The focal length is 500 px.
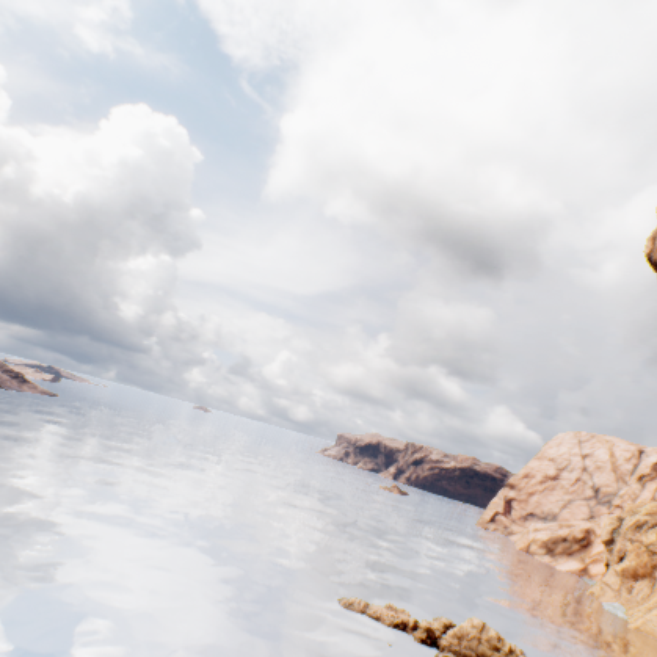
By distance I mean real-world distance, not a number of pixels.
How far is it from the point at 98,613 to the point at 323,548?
106 feet

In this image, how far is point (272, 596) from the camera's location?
3592 centimetres

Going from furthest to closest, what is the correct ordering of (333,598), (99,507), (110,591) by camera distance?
(99,507), (333,598), (110,591)

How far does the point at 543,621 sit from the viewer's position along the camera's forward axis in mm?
50993

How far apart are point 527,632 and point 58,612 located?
39256 millimetres

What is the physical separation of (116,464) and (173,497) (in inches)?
584

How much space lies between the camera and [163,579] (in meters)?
33.0

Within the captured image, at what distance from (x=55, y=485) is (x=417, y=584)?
37.3 metres

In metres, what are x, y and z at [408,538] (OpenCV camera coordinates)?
(11.17, 30.87, 75.58)

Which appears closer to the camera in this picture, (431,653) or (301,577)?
(431,653)

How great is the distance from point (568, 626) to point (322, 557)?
24.9 meters

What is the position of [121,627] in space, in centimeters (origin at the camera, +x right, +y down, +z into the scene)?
(-1071, 1531, 2513)

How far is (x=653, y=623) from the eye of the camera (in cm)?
5948

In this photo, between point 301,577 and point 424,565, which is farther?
point 424,565

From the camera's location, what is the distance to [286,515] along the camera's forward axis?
219ft

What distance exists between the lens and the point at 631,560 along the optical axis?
7147cm

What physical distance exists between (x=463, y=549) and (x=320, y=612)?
50530mm

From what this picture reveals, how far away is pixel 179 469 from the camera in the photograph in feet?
257

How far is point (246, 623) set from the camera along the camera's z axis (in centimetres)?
3024

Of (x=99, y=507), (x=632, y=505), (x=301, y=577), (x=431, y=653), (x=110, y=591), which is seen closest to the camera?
(x=110, y=591)

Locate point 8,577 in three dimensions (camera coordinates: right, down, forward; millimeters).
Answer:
(-17804, 13810, 26603)

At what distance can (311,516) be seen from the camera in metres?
70.5
